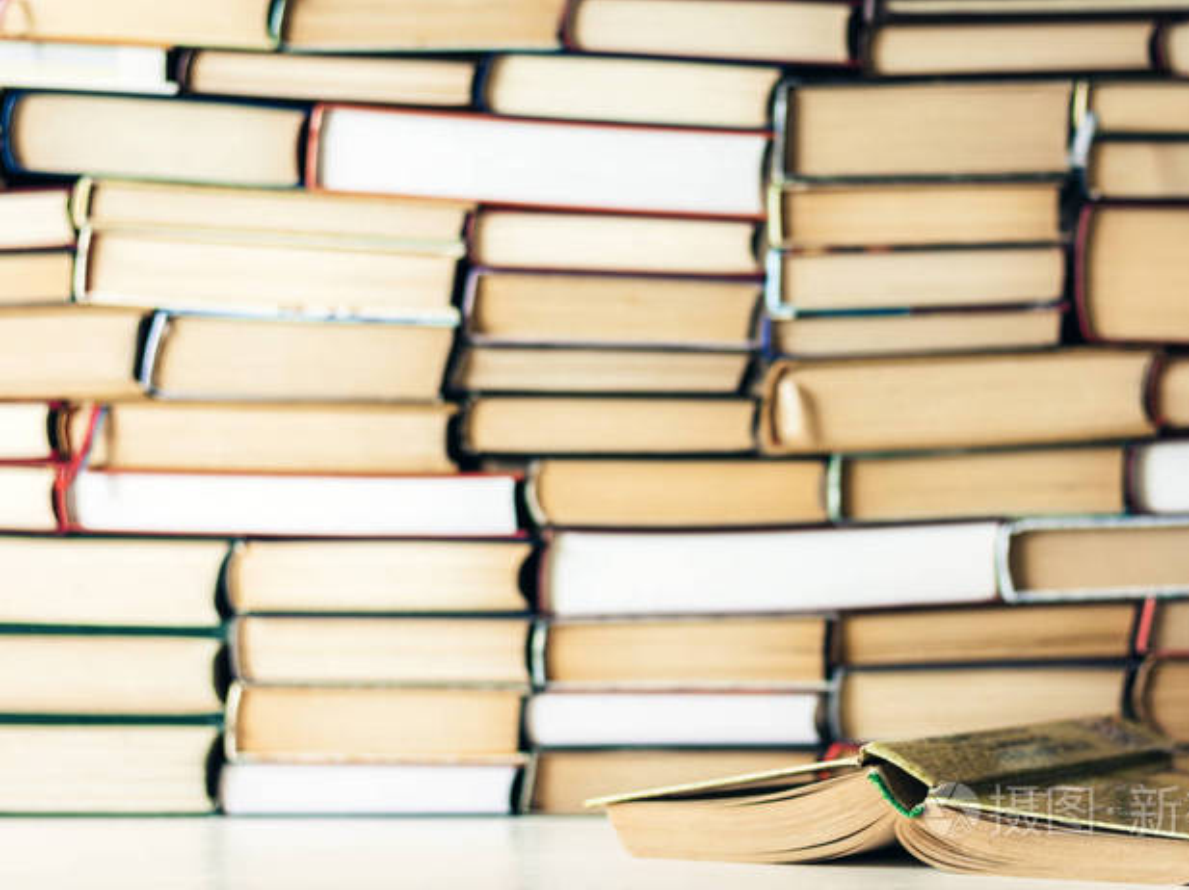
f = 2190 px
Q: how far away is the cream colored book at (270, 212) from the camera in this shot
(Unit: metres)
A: 0.924 metres
